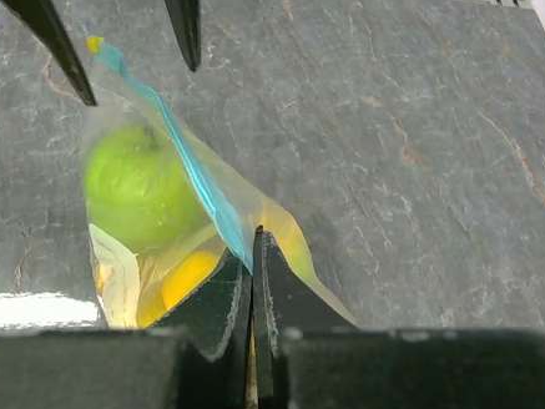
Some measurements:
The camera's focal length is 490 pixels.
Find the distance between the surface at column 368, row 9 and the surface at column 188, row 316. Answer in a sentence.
distance from the surface at column 368, row 9 to the surface at column 188, row 316 is roughly 24.3 in
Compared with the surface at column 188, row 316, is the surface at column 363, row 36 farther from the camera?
Yes.
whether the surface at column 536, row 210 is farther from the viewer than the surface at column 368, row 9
No.
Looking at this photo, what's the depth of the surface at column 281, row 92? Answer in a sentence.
The range from the camera to the surface at column 281, row 92 is 20.9 in.
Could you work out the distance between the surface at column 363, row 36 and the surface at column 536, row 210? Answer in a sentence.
Going straight from the surface at column 363, row 36 to the surface at column 536, row 210 covers 11.2 in.
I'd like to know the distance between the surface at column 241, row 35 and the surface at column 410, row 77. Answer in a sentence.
The straight-line distance between the surface at column 241, row 35 and the surface at column 410, row 77 is 8.3 in.
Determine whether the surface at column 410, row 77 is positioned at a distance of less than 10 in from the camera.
No.
